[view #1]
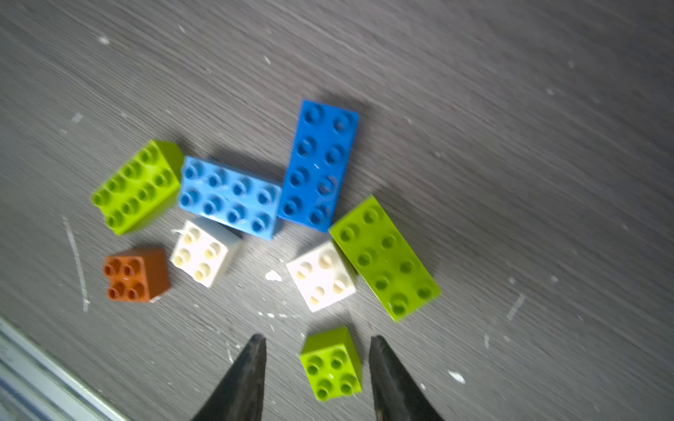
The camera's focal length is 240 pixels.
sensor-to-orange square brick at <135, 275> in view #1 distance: 162 millimetres
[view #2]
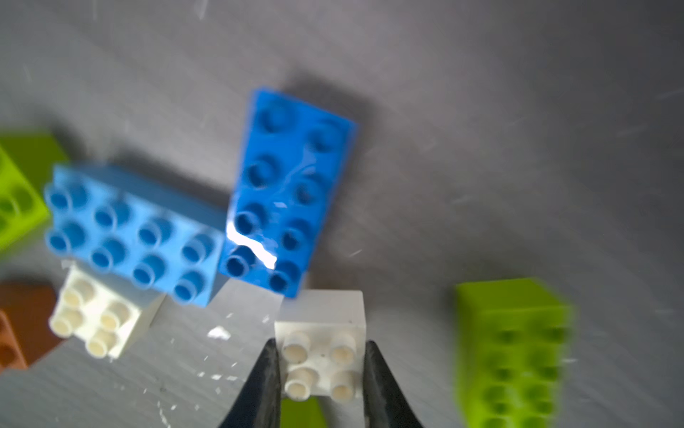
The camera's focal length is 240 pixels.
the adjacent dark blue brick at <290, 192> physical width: 30 millimetres
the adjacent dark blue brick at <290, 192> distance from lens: 78 millimetres
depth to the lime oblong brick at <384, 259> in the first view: 126 millimetres
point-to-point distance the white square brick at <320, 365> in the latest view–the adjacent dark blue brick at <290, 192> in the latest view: 57 millimetres
